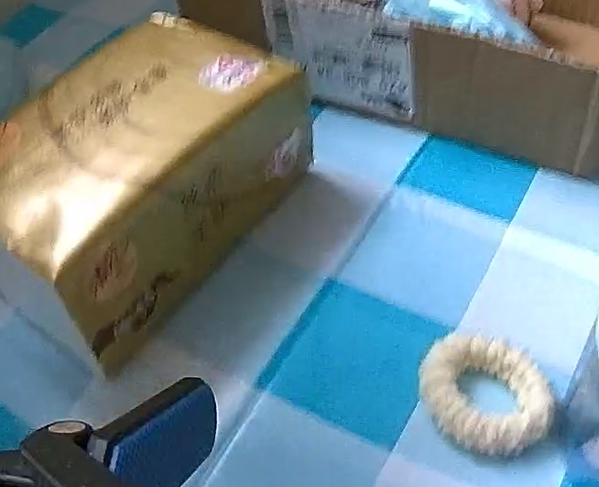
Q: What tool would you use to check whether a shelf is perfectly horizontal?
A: A spirit level
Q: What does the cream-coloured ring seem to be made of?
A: It looks like it is made of a soft, braided or knitted fabric.
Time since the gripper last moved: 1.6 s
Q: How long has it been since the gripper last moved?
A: It has been 1.6 s since the gripper last moved.
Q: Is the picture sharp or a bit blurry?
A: A bit blurry
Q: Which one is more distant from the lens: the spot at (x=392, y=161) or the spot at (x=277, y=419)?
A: The spot at (x=392, y=161).
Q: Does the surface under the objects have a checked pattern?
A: Yes, it's checked
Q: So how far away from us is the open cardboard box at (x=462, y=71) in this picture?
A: 10.8 in.
